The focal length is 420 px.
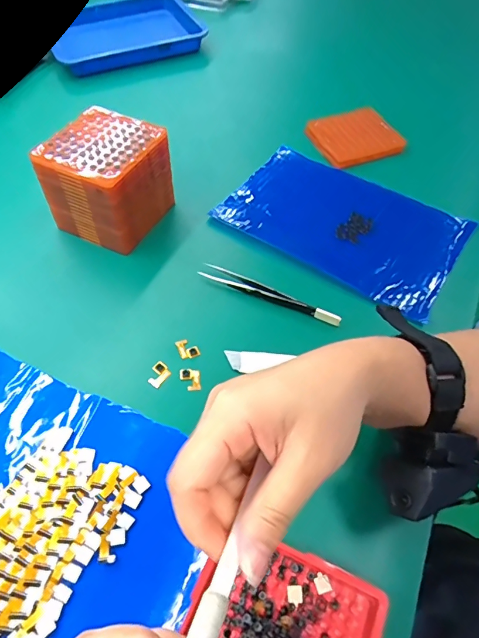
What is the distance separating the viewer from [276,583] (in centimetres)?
24.2

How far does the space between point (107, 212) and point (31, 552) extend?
0.824 ft

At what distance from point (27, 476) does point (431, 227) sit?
40.4cm

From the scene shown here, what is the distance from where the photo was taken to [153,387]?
31.1cm

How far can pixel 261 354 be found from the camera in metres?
0.32

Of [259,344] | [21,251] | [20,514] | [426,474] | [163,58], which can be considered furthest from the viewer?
[163,58]

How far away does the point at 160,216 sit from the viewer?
41.1 cm

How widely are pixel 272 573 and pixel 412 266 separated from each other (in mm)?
279

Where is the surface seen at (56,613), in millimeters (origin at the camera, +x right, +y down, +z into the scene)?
(-102, 164, 233)

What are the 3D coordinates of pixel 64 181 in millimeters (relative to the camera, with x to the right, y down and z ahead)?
(-145, -114, 345)

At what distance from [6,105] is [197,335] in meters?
0.43

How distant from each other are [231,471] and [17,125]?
49.5cm

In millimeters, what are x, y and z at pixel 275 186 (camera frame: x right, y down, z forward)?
(38, -139, 438)

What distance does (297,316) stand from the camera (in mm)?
347

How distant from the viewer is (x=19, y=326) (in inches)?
13.42

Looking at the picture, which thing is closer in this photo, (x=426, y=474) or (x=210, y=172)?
(x=426, y=474)

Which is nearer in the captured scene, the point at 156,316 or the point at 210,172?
the point at 156,316

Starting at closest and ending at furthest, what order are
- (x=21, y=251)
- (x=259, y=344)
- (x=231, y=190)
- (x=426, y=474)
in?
(x=426, y=474)
(x=259, y=344)
(x=21, y=251)
(x=231, y=190)

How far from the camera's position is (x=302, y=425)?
0.597 ft

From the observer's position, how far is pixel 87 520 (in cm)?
25.9

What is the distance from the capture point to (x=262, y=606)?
0.23 m

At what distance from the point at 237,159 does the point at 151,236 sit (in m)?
0.15

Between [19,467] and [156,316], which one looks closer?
[19,467]
